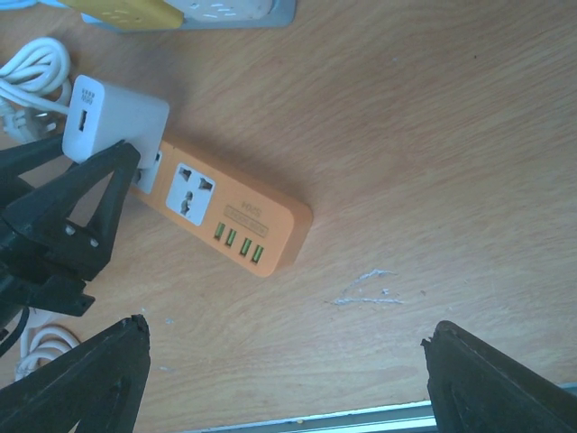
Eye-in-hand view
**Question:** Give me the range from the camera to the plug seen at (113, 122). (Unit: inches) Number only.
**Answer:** 8.2

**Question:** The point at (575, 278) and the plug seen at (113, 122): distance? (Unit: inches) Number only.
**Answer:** 10.7

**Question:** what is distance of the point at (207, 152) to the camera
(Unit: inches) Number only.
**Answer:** 10.5

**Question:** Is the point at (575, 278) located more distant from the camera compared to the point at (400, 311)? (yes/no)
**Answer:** No

